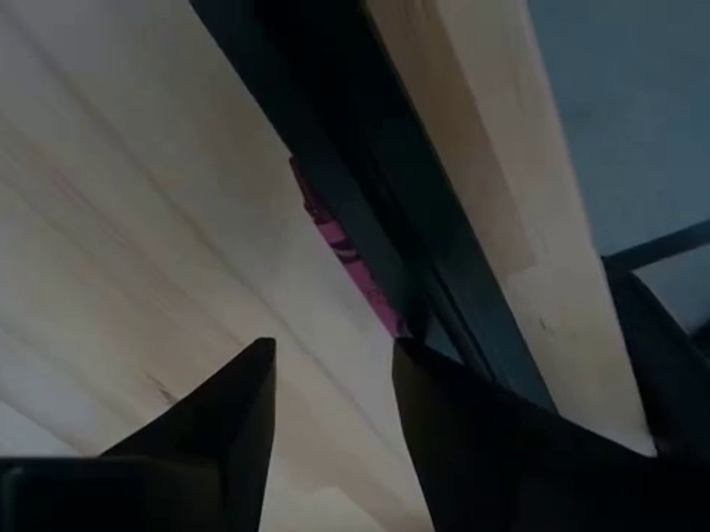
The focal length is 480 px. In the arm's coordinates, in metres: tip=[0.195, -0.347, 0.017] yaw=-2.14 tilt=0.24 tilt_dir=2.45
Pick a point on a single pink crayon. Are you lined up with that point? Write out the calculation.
Single pink crayon: at (351, 265)
Going straight down, the gripper lands at: (337, 299)
Error right in the image ≈ 0.003 m
Error up in the image ≈ 0.012 m
Image right, in the arm's axes = (cos(yaw), sin(yaw)) = (cos(-2.14), sin(-2.14)) = (-0.539, -0.842)
Image up, in the arm's axes = (-sin(yaw), cos(yaw)) = (0.842, -0.539)
Move = error right × image right + error up × image up = 0.003 × (-0.539, -0.842) + 0.012 × (0.842, -0.539) = (0.008, -0.009) m
Target = tip + move = (0.195, -0.347) + (0.008, -0.009) = (0.203, -0.356) m
Distance to move = √(0.008² + (-0.009)²) = 0.012 m
Lined up (within 0.02 m)? 0.012 < 0.02, so yes
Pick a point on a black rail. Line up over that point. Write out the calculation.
Black rail: at (408, 222)
Going straight down, the gripper lands at: (337, 299)
Error right in the image ≈ 0.013 m
Error up in the image ≈ 0.031 m
Image right, in the arm's axes = (cos(yaw), sin(yaw)) = (cos(-2.14), sin(-2.14)) = (-0.539, -0.842)
Image up, in the arm's axes = (-sin(yaw), cos(yaw)) = (0.842, -0.539)
Move = error right × image right + error up × image up = 0.013 × (-0.539, -0.842) + 0.031 × (0.842, -0.539) = (0.019, -0.028) m
Target = tip + move = (0.195, -0.347) + (0.019, -0.028) = (0.214, -0.375) m
Distance to move = √(0.019² + (-0.028)²) = 0.034 m
Lined up already (within 0.02 m)? 0.034 ≥ 0.02, so no
